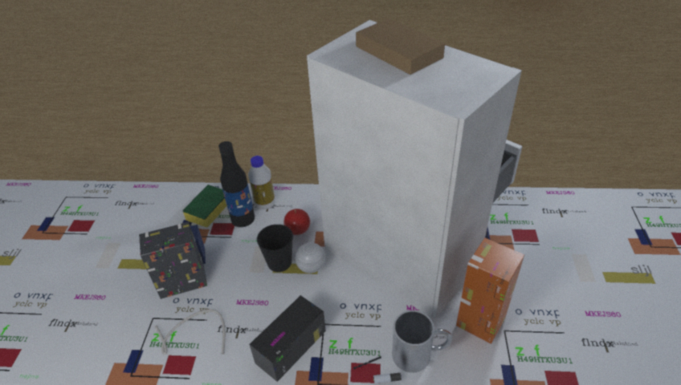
- sensor-to-battery at (387,378) distance: 37.9 inches
- the box at (288,338)-to-bottle at (261,184) depth gap: 11.7 inches
- Distance (the box at (288,338), the point at (546,225)): 26.5 inches
- the point at (375,66) observed depth: 33.5 inches
- the point at (193,131) range from camera: 109.5 inches
